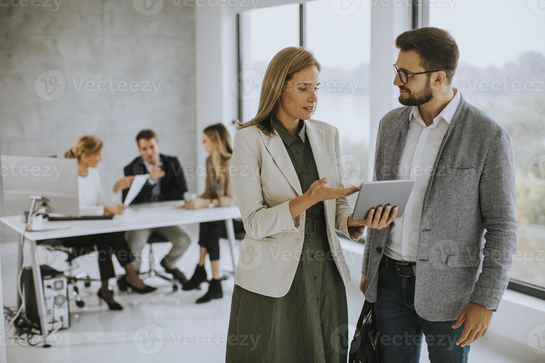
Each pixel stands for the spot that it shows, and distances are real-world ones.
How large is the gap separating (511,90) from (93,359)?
3.34m

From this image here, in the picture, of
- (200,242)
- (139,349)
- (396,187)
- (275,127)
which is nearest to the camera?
(396,187)

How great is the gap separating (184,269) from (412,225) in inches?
136

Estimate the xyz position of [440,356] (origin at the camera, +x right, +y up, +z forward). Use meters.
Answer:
(0.59, -0.62, 1.65)

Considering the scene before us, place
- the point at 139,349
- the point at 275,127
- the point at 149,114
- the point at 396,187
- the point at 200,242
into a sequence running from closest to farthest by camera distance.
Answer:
the point at 396,187 < the point at 275,127 < the point at 139,349 < the point at 200,242 < the point at 149,114

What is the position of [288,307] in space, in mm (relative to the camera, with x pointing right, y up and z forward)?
(61, -491, 1820)

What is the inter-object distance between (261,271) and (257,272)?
0.02m

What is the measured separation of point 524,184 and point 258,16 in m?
3.80

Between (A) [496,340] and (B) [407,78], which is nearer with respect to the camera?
(B) [407,78]

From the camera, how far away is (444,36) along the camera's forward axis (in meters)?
1.61

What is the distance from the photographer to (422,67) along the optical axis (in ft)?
5.36

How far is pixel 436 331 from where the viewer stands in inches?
64.5

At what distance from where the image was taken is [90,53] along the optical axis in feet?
17.8

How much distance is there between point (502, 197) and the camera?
1498mm

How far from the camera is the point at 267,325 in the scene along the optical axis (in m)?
1.79

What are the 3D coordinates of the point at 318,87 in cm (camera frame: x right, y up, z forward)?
(18, 38, 187)

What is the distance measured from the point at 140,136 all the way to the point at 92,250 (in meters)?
1.14

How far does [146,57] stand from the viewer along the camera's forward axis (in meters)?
5.85

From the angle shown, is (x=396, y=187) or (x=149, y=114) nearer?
(x=396, y=187)

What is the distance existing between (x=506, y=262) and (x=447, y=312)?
26 centimetres

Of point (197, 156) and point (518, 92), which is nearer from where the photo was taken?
point (518, 92)

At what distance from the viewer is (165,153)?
20.1 feet

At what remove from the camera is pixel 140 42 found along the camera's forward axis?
19.0ft
